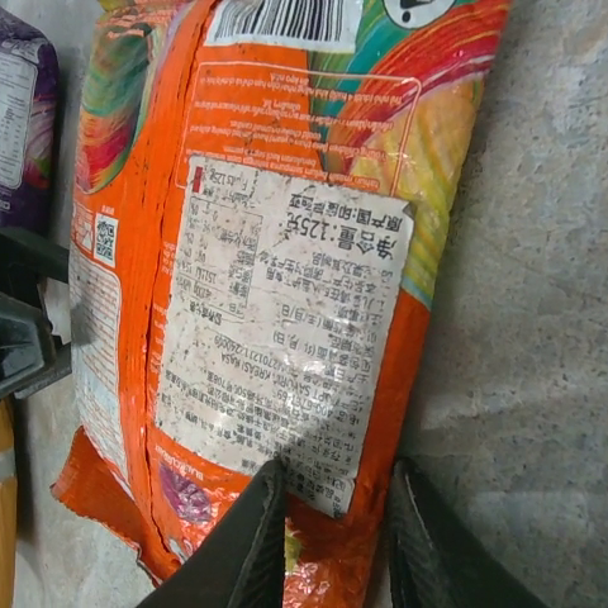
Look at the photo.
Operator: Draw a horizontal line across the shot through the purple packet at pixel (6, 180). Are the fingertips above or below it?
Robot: below
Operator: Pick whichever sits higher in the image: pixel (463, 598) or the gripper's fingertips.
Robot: the gripper's fingertips
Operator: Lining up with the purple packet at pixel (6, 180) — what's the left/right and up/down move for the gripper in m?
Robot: 0.166 m left; 0.021 m up
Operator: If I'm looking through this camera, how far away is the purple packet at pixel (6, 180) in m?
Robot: 0.248 m
